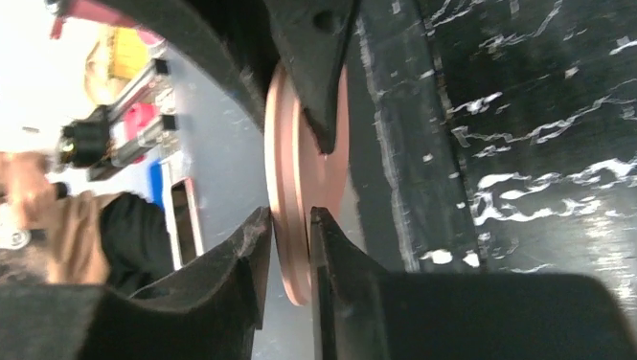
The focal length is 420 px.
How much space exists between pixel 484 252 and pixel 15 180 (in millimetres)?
903

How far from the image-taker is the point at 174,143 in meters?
0.752

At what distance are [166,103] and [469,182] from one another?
60.6cm

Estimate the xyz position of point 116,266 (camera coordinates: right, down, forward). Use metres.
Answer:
(-0.473, 0.202, 0.964)

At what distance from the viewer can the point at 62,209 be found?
967mm

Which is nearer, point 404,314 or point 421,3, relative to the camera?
point 404,314

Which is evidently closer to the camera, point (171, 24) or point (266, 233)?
point (171, 24)

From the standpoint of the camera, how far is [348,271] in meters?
0.087

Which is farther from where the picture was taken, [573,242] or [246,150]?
[246,150]

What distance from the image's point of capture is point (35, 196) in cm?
83.3

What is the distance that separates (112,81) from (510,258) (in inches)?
49.44

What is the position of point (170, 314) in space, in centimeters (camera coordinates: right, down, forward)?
(-1.9, 1.7, 5.4)

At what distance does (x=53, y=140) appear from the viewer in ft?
2.984

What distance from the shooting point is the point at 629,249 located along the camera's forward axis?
0.280 metres

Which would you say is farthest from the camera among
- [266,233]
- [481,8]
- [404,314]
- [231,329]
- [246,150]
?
[246,150]

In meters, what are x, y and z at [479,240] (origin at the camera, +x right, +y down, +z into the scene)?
(0.135, 0.051, 0.354)

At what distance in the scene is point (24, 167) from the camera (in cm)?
85.0

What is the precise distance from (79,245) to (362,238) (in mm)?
821

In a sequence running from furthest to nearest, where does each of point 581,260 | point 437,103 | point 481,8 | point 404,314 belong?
point 437,103 → point 481,8 → point 581,260 → point 404,314

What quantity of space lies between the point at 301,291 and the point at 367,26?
0.342 meters

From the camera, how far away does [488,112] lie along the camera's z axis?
341 mm

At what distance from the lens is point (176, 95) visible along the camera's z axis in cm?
74.0

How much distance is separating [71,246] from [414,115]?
91.3 cm
